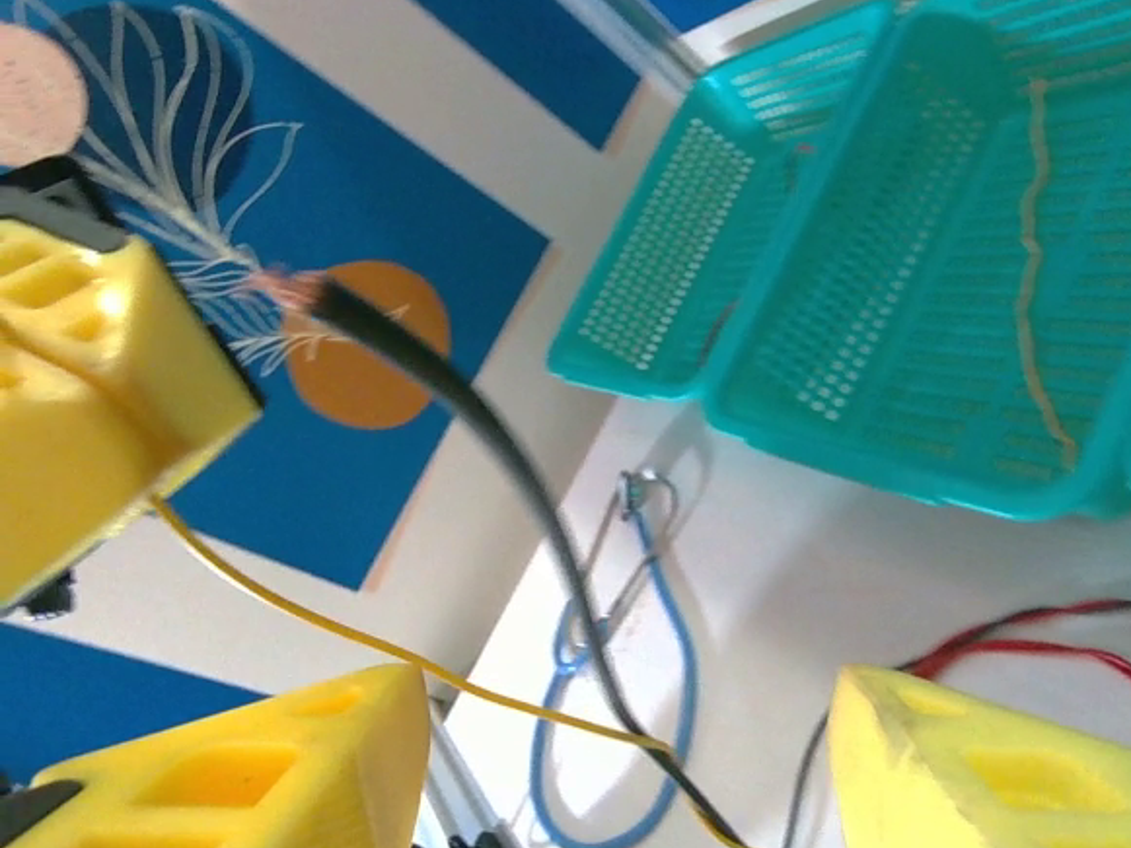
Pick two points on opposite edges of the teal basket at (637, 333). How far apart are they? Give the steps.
Physical size ≈ 34.6 cm
Edges: (612, 389), (802, 30)
Apparent size = √((802 − 612)² + (389 − 30)²) = 406 px
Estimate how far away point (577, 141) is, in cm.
80.2
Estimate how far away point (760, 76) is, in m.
0.713
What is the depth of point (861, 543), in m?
0.490
